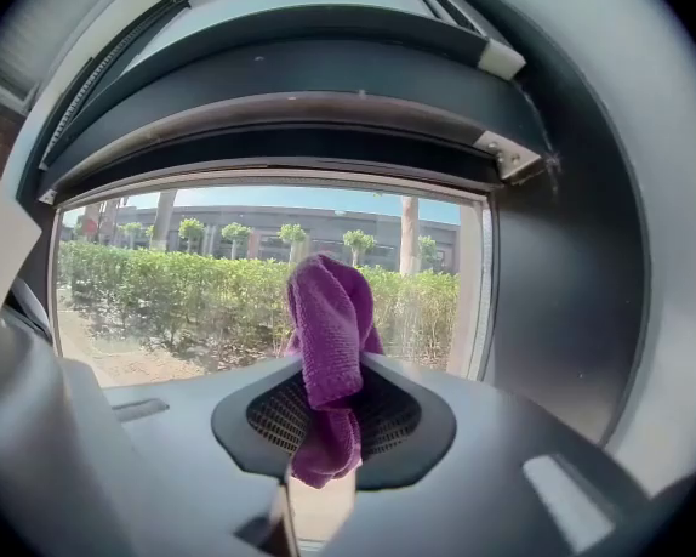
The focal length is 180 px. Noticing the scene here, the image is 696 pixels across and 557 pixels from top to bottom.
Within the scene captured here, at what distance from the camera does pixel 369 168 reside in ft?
0.44

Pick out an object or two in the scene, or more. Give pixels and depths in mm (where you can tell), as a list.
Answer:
- green hedge (188, 293)
- cloth (326, 324): 74 mm

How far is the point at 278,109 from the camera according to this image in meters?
0.10

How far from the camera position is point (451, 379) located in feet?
0.23

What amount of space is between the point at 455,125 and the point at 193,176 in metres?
0.25

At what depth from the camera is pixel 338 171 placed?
141 millimetres

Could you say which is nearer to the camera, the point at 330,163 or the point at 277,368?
the point at 277,368

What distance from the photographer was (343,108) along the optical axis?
0.10 m

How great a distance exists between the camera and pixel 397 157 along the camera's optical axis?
125 mm

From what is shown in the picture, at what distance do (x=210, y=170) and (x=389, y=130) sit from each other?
171mm

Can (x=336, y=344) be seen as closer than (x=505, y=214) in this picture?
Yes

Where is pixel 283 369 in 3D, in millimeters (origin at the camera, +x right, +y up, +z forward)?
(-30, -43, 79)

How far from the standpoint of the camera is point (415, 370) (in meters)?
0.08

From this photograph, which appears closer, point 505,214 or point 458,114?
point 458,114

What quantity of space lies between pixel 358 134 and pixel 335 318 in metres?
0.14

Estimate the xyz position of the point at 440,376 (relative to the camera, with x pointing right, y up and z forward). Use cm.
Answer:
(4.1, -4.4, 7.2)

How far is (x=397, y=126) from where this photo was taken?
11.7cm

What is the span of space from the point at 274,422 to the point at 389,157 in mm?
180
